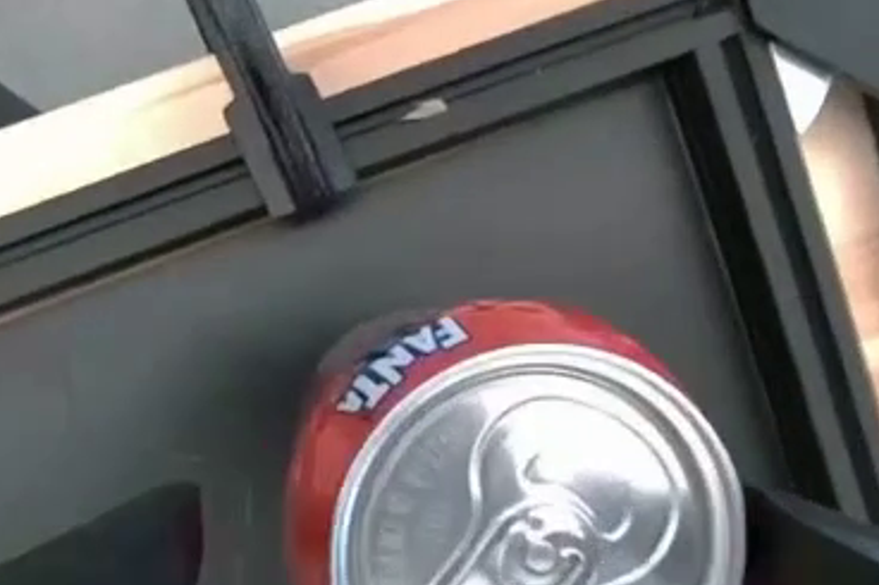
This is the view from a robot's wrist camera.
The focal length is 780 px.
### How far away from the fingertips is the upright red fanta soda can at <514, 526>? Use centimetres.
1.4

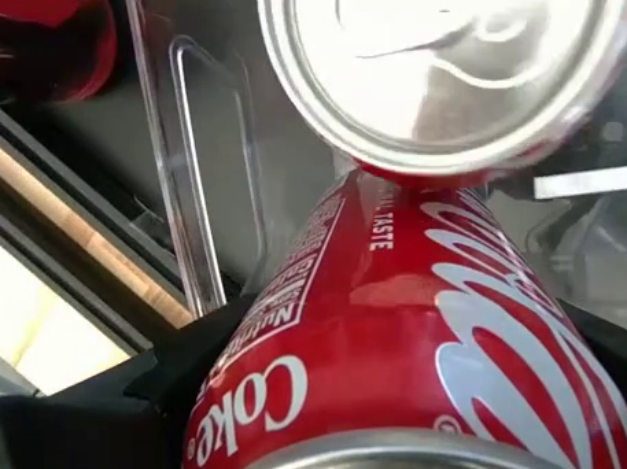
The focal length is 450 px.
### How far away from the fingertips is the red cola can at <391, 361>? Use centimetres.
5.7

